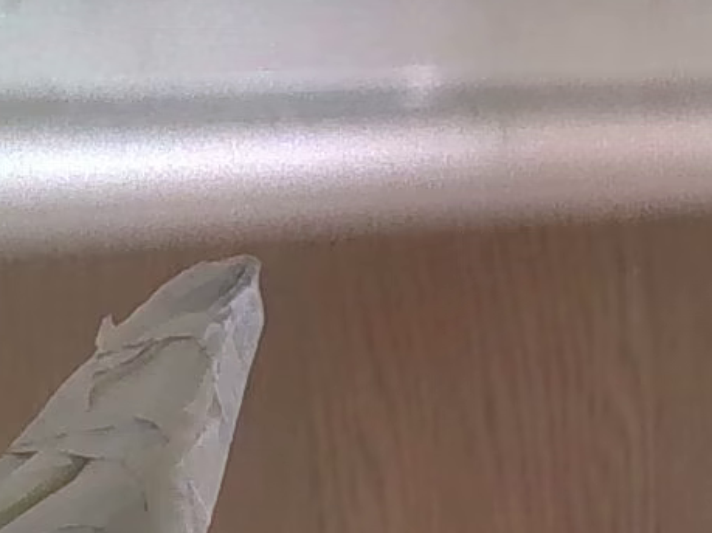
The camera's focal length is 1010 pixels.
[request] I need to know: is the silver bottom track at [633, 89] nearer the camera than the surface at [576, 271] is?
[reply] yes
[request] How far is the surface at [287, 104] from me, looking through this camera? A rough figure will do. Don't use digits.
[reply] thirty-one centimetres
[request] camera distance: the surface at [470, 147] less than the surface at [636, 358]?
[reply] yes
